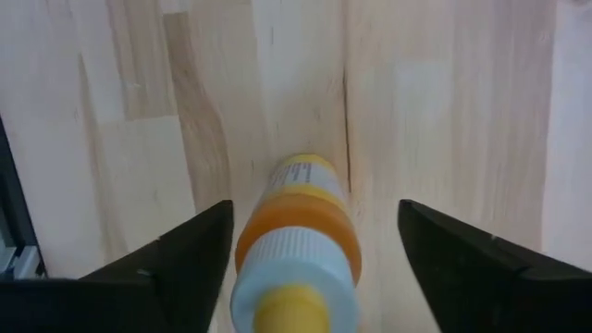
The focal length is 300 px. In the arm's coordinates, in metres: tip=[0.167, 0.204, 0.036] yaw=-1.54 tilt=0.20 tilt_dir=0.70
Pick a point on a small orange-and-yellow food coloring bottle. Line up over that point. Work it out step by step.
Small orange-and-yellow food coloring bottle: at (298, 245)
Going straight down, the gripper lands at: (323, 218)
Error right in the image ~ -0.004 m
Error up in the image ~ 0.012 m (measured in the arm's xy plane; from this camera angle, the point appears below the landing spot)
Image right, in the arm's axes = (cos(yaw), sin(yaw)) = (cos(-1.54), sin(-1.54)) = (0.031, -1.000)
Image up, in the arm's axes = (-sin(yaw), cos(yaw)) = (1.000, 0.031)
Move = error right * image right + error up * image up = -0.004 * (0.031, -1.000) + 0.012 * (1.000, 0.031) = (0.012, 0.004) m
New position = tip + move = (0.167, 0.204) + (0.012, 0.004) = (0.179, 0.208) m
Distance to move = sqrt(0.012**2 + 0.004**2) = 0.013 m
Lined up to begin with (within 0.02 m)? 0.013 < 0.02, so yes
